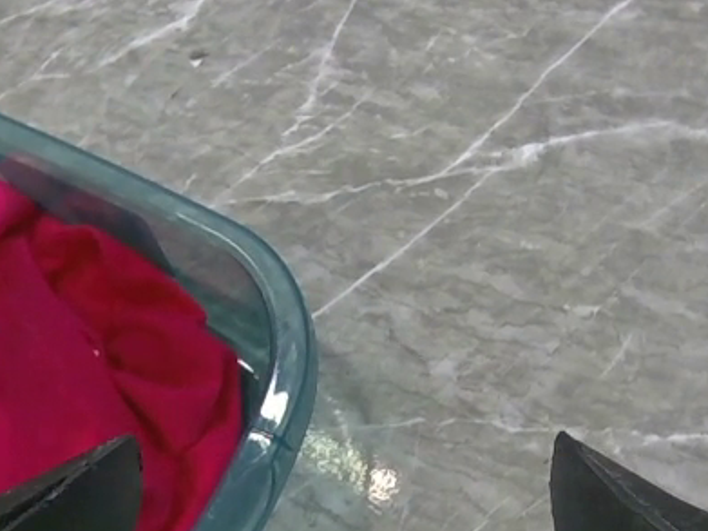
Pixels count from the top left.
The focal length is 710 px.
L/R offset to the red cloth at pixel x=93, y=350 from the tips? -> 5.1 inches to the left to line up with the red cloth at pixel x=93, y=350.
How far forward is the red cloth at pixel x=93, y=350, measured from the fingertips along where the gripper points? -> 5.7 inches ahead.
